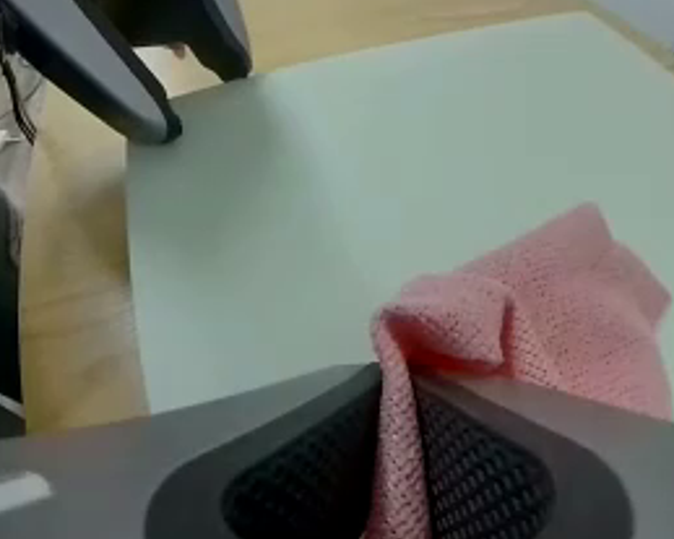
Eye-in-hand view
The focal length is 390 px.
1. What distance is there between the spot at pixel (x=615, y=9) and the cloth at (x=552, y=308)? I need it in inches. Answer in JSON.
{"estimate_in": 34.5}
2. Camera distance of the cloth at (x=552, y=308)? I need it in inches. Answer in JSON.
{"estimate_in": 4.8}
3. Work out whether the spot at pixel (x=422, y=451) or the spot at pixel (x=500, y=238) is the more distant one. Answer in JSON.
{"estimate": "spot at pixel (x=500, y=238)"}
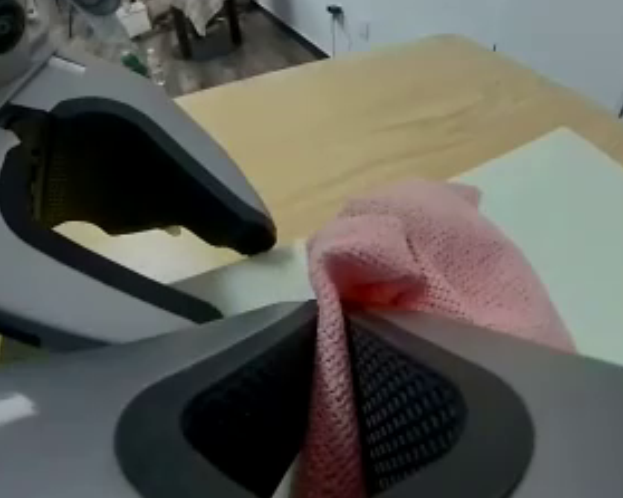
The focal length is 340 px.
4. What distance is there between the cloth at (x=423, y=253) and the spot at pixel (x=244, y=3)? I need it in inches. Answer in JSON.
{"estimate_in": 134.0}
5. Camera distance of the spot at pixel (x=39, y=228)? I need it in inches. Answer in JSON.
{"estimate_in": 3.2}
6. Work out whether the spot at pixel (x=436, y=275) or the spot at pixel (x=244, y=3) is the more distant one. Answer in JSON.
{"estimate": "spot at pixel (x=244, y=3)"}
